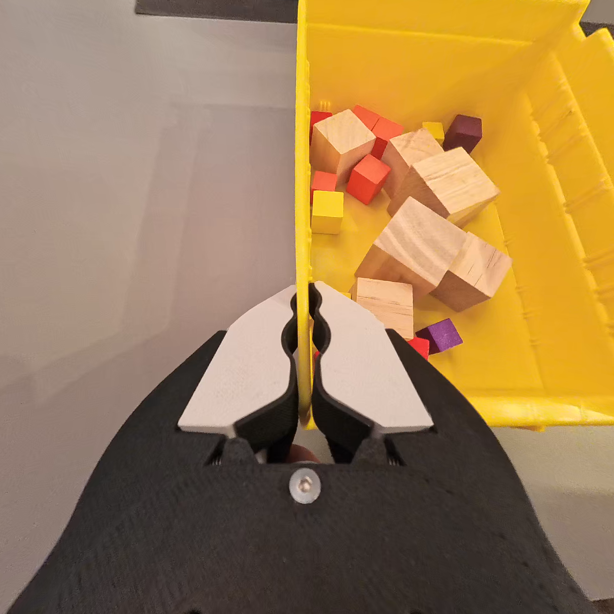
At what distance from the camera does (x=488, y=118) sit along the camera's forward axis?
0.255 m

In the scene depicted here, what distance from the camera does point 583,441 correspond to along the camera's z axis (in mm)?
195

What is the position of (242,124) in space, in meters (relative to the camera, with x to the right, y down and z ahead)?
(-0.067, -0.189, 0.266)

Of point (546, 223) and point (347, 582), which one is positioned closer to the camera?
point (347, 582)

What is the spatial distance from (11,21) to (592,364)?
644mm

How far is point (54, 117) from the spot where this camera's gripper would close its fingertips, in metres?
0.322

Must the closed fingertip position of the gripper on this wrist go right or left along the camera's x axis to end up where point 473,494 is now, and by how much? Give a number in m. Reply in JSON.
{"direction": "right", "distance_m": 0.032}

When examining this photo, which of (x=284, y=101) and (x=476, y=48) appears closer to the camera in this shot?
(x=476, y=48)

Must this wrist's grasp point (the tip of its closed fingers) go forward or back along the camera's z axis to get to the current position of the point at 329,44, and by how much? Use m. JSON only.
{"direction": "forward", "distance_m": 0.063}

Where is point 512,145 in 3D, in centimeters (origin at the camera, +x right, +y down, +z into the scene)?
(19.0, -15.0, 23.8)

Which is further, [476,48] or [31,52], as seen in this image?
[31,52]

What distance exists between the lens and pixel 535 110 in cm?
22.0

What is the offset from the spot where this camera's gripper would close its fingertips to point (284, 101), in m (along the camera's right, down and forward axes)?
(-0.025, -0.214, 0.138)

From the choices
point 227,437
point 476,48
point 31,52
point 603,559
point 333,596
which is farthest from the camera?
point 31,52

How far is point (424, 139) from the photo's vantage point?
226mm

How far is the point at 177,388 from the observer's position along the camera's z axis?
0.238ft

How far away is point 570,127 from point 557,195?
0.160ft

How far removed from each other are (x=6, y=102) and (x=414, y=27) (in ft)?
1.260

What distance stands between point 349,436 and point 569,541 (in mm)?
233

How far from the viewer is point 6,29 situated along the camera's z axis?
28.3 cm

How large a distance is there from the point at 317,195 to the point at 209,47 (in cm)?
25.5

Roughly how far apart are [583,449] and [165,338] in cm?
32.6

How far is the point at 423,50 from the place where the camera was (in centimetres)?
21.2

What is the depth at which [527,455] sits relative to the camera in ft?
0.620

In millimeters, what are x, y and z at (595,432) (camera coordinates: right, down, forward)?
(221, 96, 198)

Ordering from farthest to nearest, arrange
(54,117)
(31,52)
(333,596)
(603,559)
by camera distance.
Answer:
1. (31,52)
2. (54,117)
3. (603,559)
4. (333,596)

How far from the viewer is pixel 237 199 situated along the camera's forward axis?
0.238 metres
